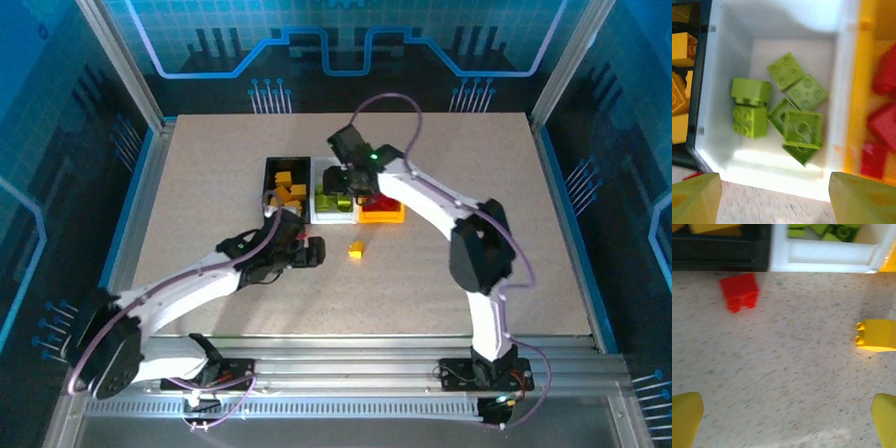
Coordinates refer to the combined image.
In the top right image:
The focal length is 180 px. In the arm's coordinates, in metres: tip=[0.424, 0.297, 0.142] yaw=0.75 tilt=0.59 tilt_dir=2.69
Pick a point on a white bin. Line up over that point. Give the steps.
White bin: pixel (841, 93)
Where the gripper would land: (797, 155)
Gap right in the image ≈ 0.039 m
Gap up in the image ≈ 0.051 m
Image right, in the arm's axes = (cos(yaw), sin(yaw)) = (cos(0.75), sin(0.75)) = (0.732, 0.682)
Image up, in the arm's axes = (-sin(yaw), cos(yaw)) = (-0.682, 0.732)
Move = gap right × image right + gap up × image up = 0.039 × (0.732, 0.682) + 0.051 × (-0.682, 0.732) = (-0.006, 0.064) m
Goal = tip + move = (0.424, 0.297) + (-0.006, 0.064) = (0.418, 0.361) m
Length of the move = √((-0.006)² + 0.064²) = 0.064 m
Lined up before the move (within 0.02 m)? 0.064 ≥ 0.02, so no
